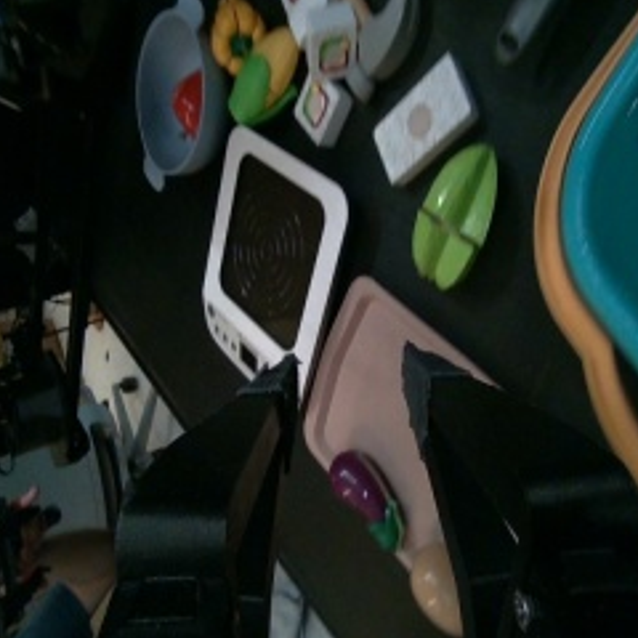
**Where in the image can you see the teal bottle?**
I can't tell, because I don't see any teal bottle.

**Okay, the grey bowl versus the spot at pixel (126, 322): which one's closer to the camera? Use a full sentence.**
Weighing the grey bowl against the spot at pixel (126, 322) for camera distance, the nearer is the grey bowl.

